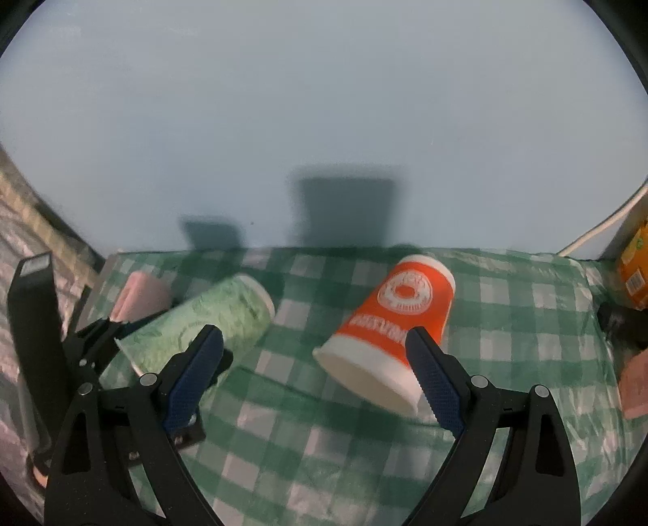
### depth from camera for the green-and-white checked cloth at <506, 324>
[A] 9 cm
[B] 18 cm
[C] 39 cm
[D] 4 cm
B

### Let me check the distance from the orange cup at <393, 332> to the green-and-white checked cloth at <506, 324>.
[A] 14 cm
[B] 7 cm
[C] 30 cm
A

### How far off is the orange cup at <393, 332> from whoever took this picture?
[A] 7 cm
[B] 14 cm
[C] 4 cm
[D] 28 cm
B

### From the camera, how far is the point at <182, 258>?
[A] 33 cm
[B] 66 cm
A

